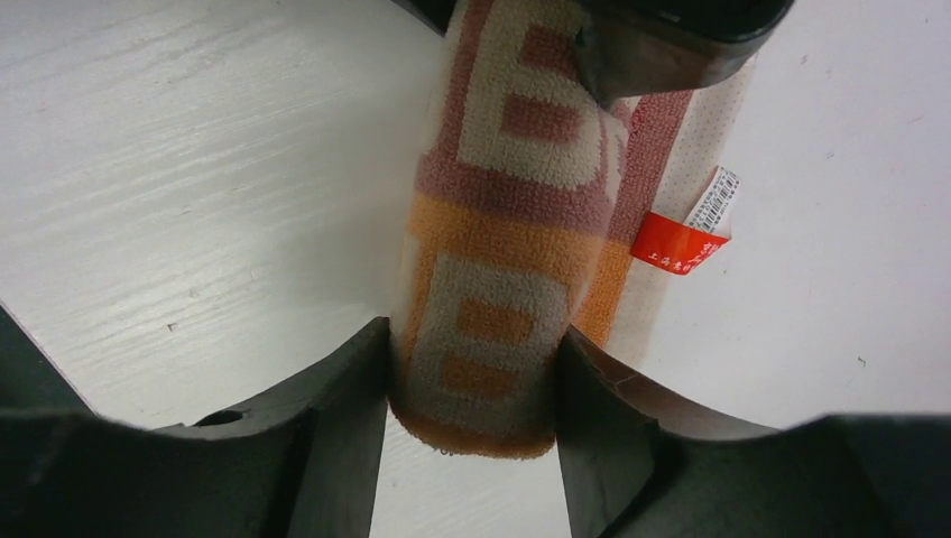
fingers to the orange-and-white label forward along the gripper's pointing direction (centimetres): 2.0
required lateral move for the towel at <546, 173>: right
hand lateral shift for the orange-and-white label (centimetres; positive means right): +6.5
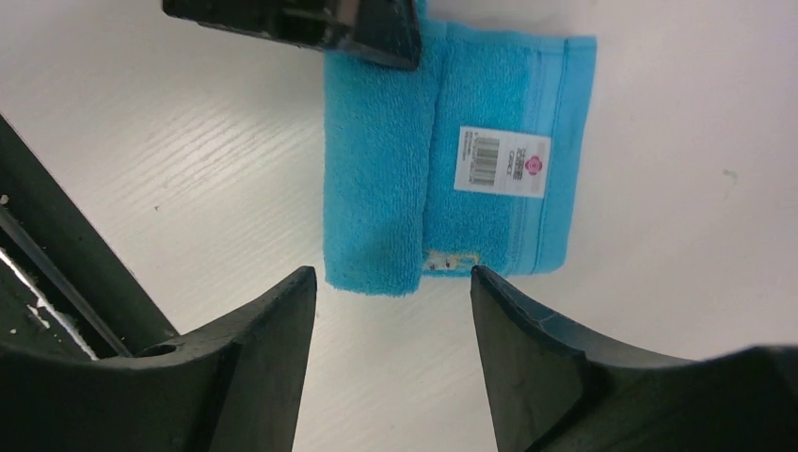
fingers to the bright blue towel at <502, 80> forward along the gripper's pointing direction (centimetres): 9.9
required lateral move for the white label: right
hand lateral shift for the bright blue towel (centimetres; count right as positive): +5.3
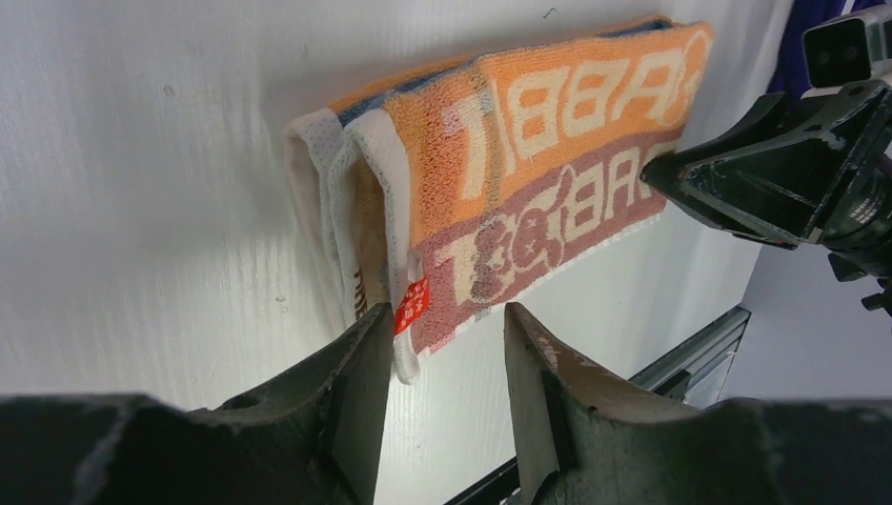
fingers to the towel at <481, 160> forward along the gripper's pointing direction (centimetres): 6.8
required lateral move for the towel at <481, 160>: right
